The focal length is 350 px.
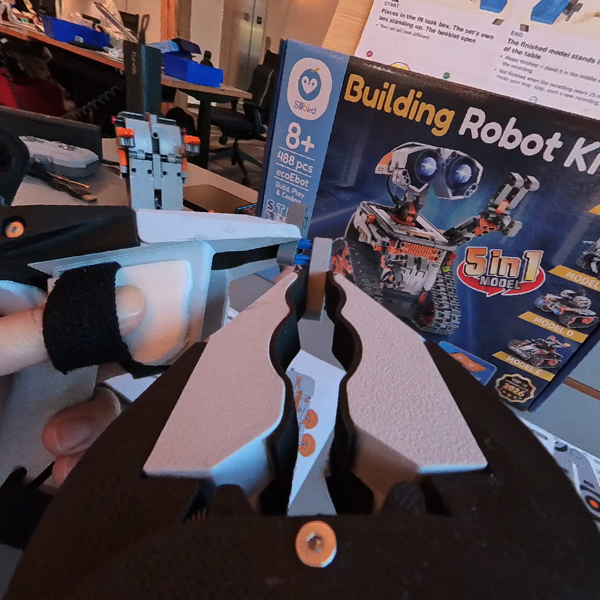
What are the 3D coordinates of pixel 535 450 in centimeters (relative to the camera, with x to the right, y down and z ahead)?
(4.6, 2.9, 6.4)

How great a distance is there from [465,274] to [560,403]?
0.573 feet

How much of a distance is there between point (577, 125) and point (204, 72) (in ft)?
7.900

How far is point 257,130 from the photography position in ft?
9.808

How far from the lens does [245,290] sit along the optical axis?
0.372 metres

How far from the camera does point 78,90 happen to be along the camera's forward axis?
2.669m

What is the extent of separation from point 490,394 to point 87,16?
136.45 inches

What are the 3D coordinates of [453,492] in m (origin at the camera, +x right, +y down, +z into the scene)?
(0.027, 0.034, 0.058)

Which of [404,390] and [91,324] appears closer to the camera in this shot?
[404,390]

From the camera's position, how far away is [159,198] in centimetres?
43.1

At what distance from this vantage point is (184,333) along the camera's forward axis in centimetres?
13.3

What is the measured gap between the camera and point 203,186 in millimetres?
623

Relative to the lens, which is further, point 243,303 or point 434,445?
point 243,303

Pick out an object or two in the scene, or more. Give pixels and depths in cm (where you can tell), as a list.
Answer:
- partly built grey model (152, 167): 40.9 cm
- robot kit box (468, 203): 26.0 cm
- small grey beam (318, 283)

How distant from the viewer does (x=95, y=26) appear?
2.440 m

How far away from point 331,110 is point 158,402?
0.284 metres

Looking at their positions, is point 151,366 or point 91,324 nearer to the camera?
point 91,324

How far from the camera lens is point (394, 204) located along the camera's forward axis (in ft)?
0.952
